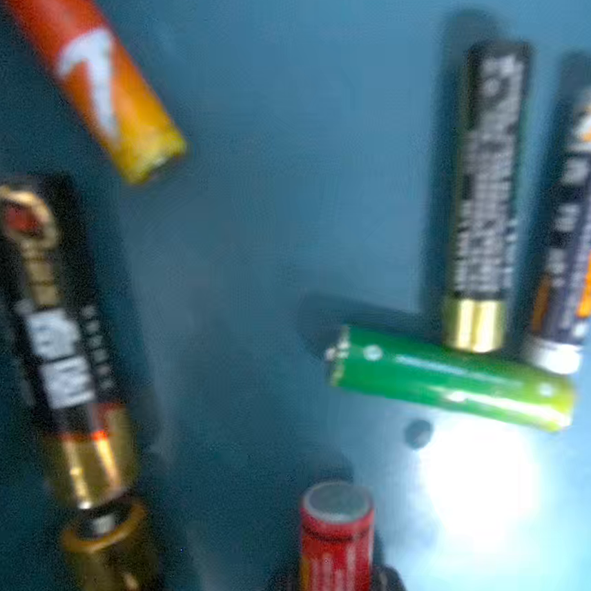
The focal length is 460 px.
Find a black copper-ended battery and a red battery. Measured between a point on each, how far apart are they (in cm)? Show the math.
Black copper-ended battery: pixel (25, 215), depth ≈ 6.8 cm
Red battery: pixel (333, 511), depth ≈ 7.9 cm
Gap across the image ≈ 6.3 cm
Depth gap = 7.9 - 6.8 = 1.1 cm
Straight-line distance = sqrt(gap across the image^2 + depth gap^2) = sqrt(6.3^2 + 1.1^2) = 6.4 cm
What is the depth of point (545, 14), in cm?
7.5
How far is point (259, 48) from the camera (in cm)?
7.2
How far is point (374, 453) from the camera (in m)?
0.090
